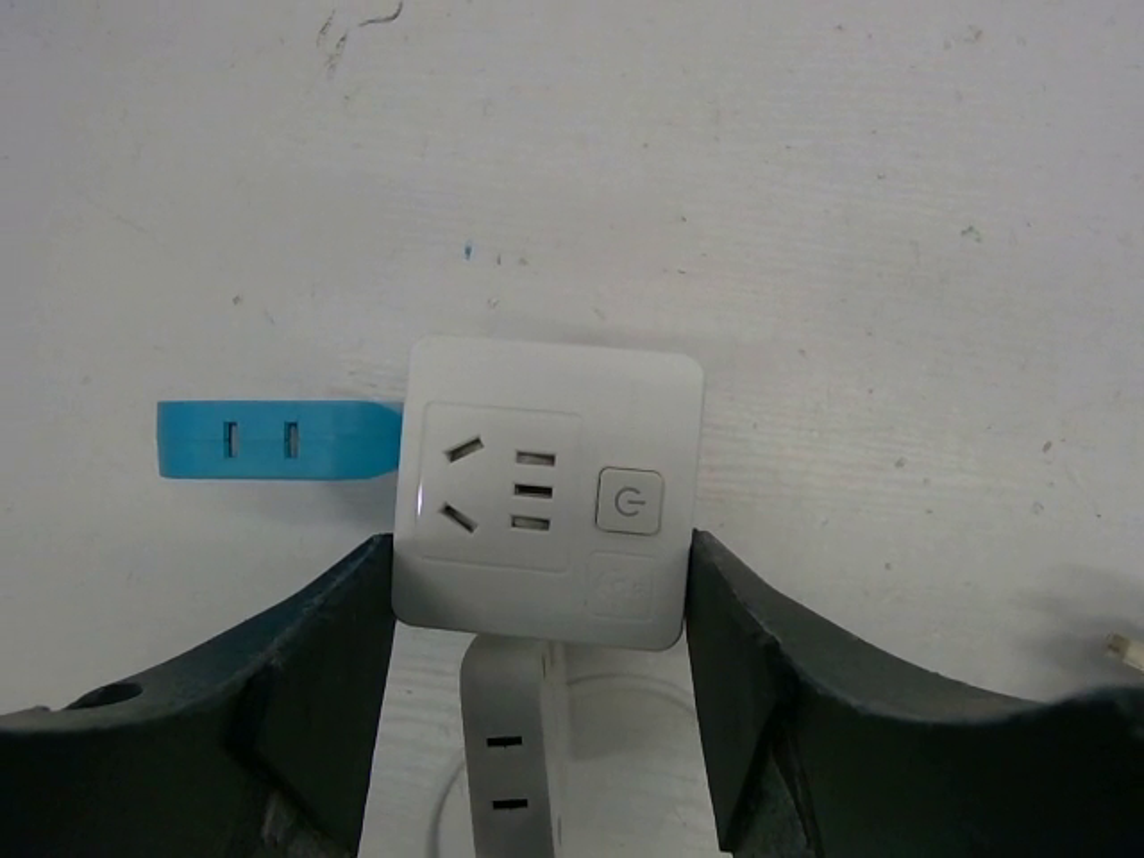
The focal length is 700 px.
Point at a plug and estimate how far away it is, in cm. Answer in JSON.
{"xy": [549, 456], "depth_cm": 13.1}
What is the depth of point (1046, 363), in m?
0.209
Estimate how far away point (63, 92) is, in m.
0.240
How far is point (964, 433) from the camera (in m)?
0.208
